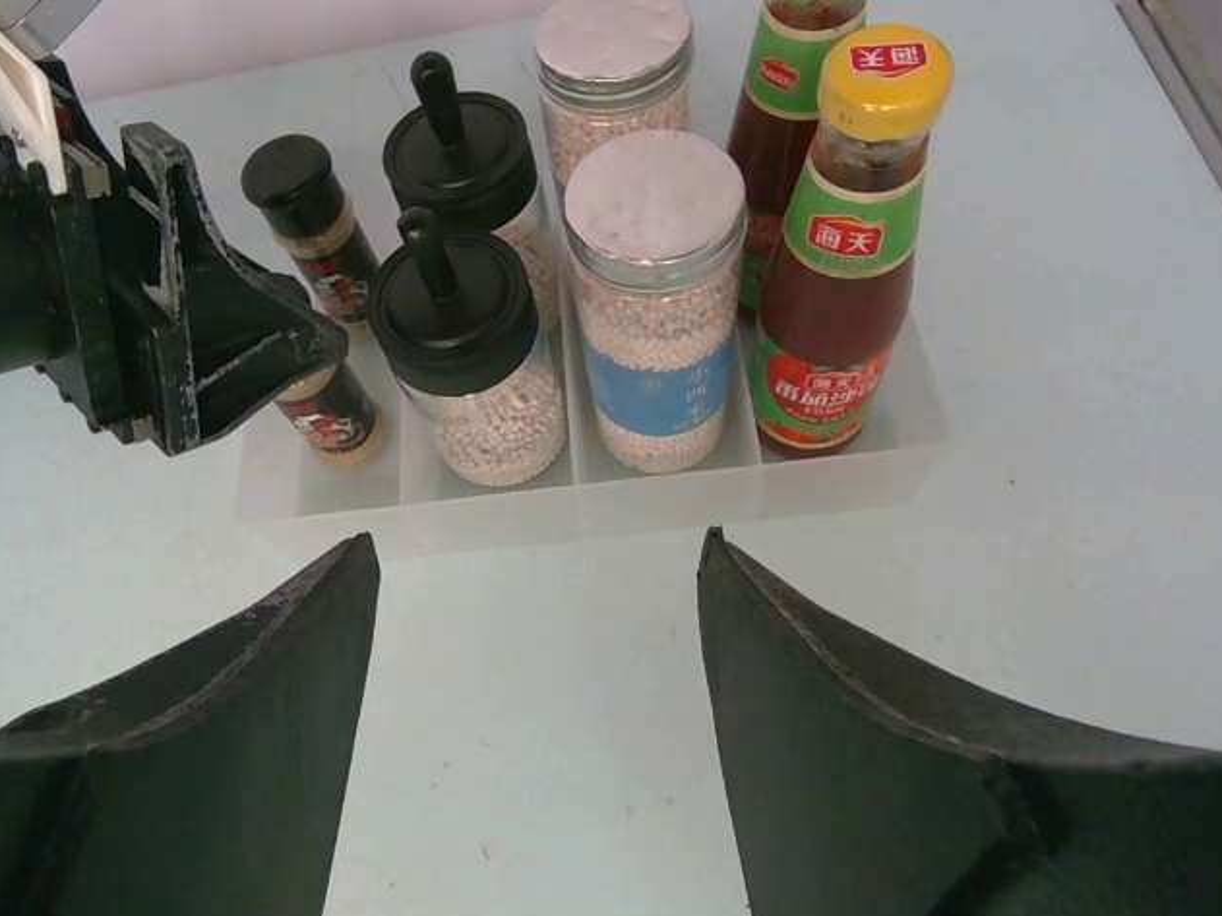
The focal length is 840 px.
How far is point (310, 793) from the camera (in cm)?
10.6
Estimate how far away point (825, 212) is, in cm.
24.9
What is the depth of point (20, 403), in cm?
46.6
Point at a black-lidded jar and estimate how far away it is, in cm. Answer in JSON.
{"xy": [287, 179], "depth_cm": 35.4}
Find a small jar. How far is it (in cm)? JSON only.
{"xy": [612, 43], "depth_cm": 29.3}
